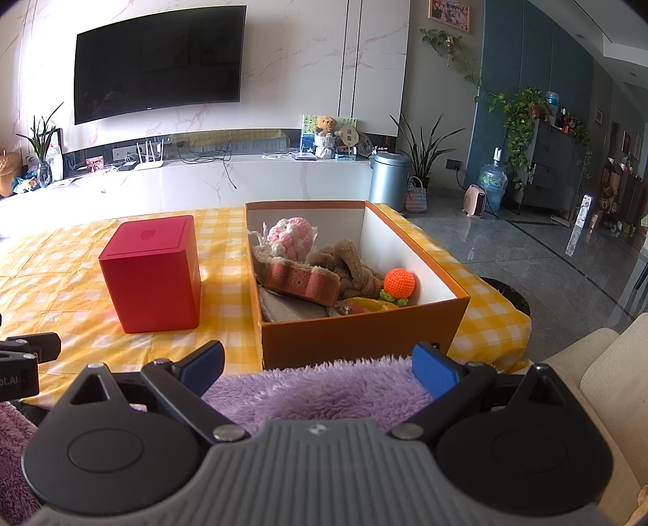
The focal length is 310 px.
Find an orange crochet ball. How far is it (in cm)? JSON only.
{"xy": [399, 282], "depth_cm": 37.7}
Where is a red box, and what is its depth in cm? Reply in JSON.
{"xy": [149, 258], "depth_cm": 31.1}
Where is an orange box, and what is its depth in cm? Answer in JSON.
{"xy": [433, 314], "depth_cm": 28.1}
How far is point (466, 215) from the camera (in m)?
2.17
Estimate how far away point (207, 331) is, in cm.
37.5
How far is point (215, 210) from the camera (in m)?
0.74
